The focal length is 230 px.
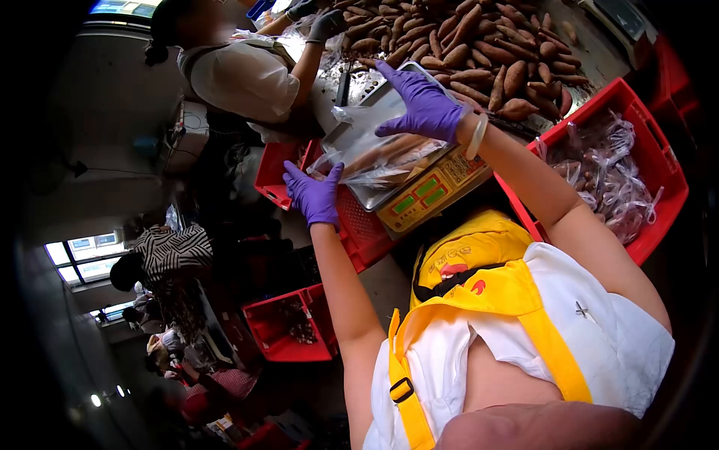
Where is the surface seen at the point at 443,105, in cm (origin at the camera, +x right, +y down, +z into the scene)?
(9.3, -15.6, 26.1)

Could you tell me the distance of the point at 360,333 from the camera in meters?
0.346

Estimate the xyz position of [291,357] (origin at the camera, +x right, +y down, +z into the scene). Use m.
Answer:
(-0.631, 1.039, 1.512)

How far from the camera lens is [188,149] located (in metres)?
1.317

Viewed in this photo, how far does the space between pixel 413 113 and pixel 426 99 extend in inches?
1.04

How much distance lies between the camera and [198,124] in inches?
51.20

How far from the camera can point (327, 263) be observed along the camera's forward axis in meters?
0.388

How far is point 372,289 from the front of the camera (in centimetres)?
167.7

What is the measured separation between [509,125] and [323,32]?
0.578 meters

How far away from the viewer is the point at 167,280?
0.886 m

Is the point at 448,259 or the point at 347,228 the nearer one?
the point at 448,259

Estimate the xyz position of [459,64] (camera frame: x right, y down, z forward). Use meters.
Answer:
(0.244, -0.449, 0.493)

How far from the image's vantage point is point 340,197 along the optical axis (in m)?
1.035

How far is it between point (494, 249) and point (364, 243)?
0.638 m

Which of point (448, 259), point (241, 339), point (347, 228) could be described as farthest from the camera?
point (241, 339)

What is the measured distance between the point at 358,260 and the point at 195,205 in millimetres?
1545

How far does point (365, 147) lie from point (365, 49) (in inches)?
16.97

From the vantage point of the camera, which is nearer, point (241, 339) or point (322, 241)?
point (322, 241)

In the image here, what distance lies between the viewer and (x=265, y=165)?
1.586m

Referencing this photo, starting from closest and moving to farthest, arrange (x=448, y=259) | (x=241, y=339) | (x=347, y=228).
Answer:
(x=448, y=259) < (x=347, y=228) < (x=241, y=339)

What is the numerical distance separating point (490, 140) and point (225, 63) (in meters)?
0.581

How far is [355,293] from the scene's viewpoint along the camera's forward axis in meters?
0.378
